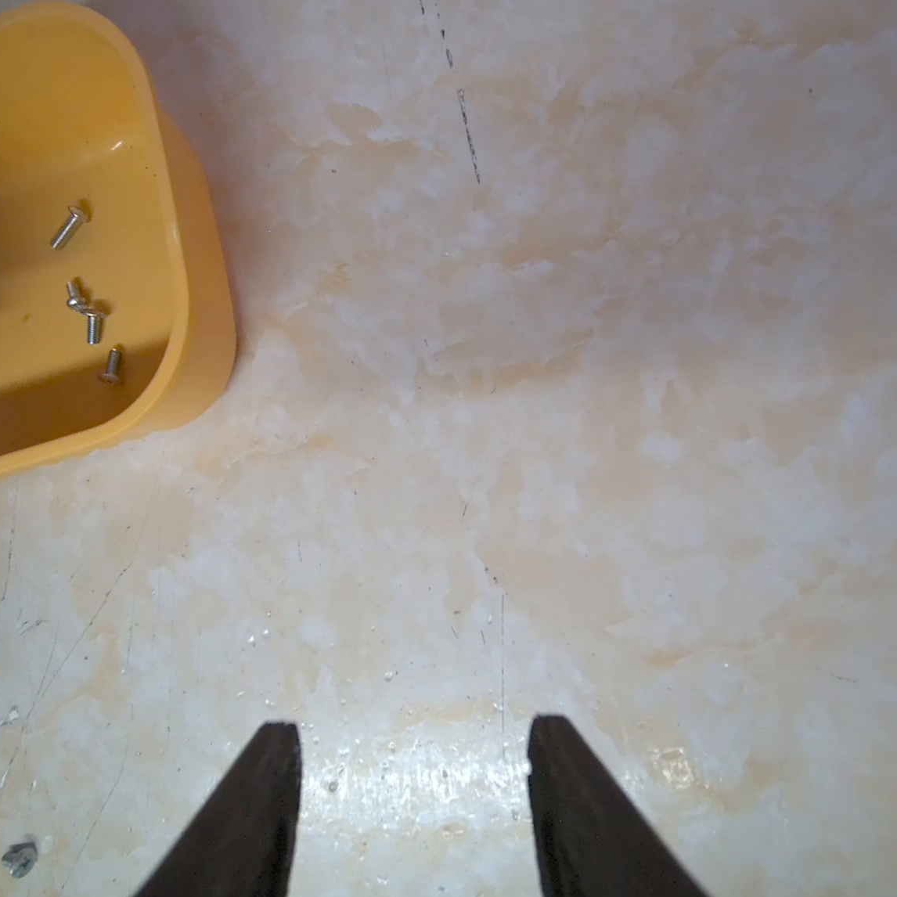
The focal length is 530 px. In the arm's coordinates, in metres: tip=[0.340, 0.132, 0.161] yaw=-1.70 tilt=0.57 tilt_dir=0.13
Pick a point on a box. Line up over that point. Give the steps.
Box: pixel (205, 326)
Spot straight below the gripper: (459, 609)
Offset right in the picture ~ -0.098 m
Offset up in the picture ~ 0.110 m
Picture right, in the arm's axes = (cos(yaw), sin(yaw)) = (cos(-1.70), sin(-1.70)) = (-0.129, -0.992)
Picture up, in the arm's axes = (-sin(yaw), cos(yaw)) = (0.992, -0.129)
Move = offset right * picture right + offset up * picture up = -0.098 * (-0.129, -0.992) + 0.110 * (0.992, -0.129) = (0.122, 0.083) m
New position = tip + move = (0.340, 0.132) + (0.122, 0.083) = (0.462, 0.215) m
Length of the move = sqrt(0.122**2 + 0.083**2) = 0.148 m
Lined up already (within 0.02 m)? 0.148 >= 0.02, so no
